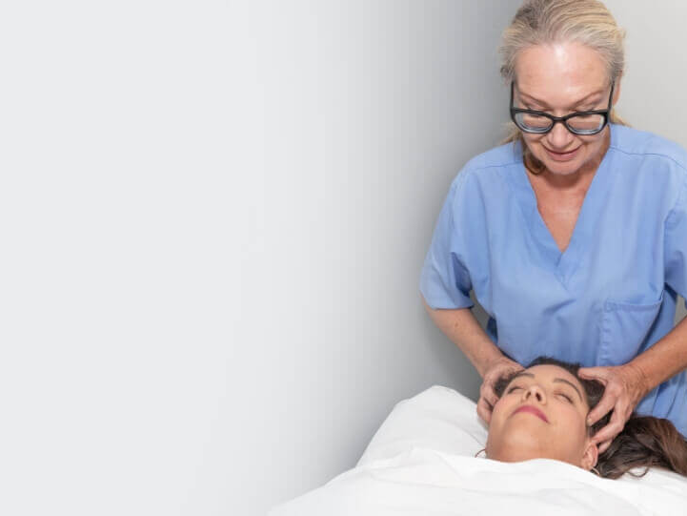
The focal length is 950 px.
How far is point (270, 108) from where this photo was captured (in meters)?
1.30

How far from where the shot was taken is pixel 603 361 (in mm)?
1765

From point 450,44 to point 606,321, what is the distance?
25.6 inches

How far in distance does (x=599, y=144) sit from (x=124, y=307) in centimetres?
90

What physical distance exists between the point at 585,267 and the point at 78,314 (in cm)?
101

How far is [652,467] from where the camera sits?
1596mm

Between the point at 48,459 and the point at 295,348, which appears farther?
the point at 295,348

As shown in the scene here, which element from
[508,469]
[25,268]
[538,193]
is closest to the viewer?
[25,268]

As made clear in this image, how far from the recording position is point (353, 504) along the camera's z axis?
1337mm

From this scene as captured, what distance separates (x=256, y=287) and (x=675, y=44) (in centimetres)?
125

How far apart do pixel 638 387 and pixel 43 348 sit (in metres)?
1.10

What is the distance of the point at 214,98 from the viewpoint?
1.17 metres

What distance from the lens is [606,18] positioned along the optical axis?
60.1 inches

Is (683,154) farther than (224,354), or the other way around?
(683,154)

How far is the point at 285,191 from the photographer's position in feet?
4.48

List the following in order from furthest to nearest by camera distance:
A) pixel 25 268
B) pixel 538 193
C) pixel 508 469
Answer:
pixel 538 193 → pixel 508 469 → pixel 25 268

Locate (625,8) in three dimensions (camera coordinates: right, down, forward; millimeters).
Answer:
(635, -562, 2121)

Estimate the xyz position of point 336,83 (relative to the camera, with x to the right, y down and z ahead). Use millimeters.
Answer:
(-10, -275, 1492)

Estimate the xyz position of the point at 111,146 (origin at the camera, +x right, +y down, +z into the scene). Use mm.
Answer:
(-247, -119, 1010)

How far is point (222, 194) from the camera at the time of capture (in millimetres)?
1208

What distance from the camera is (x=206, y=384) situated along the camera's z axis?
120 centimetres

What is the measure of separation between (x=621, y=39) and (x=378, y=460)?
81 cm

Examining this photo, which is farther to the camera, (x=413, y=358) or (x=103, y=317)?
(x=413, y=358)
